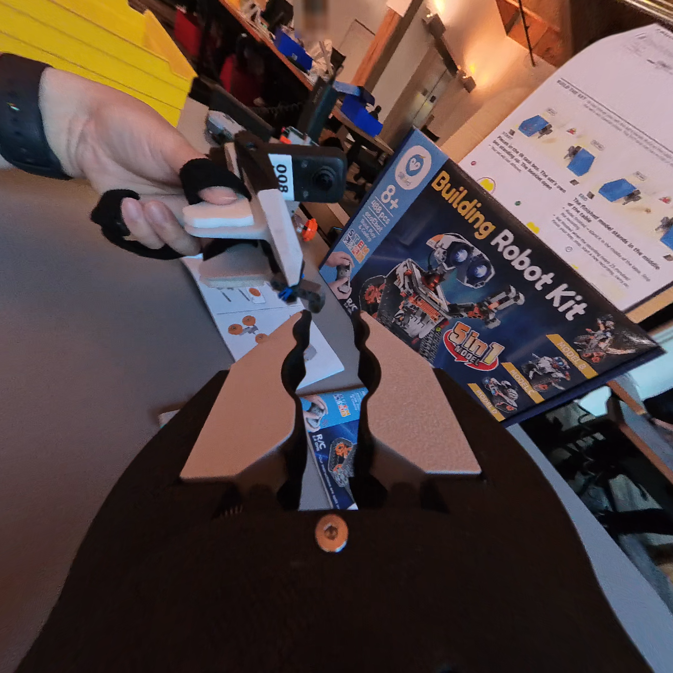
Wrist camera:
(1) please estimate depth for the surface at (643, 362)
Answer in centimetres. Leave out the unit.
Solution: 22.4
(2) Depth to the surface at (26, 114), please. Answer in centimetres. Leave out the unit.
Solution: 17.3
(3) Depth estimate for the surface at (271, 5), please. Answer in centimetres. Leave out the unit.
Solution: 282.5
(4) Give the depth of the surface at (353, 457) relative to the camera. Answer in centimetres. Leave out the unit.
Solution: 26.8
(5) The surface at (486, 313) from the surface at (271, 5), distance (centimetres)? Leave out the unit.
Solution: 422.7
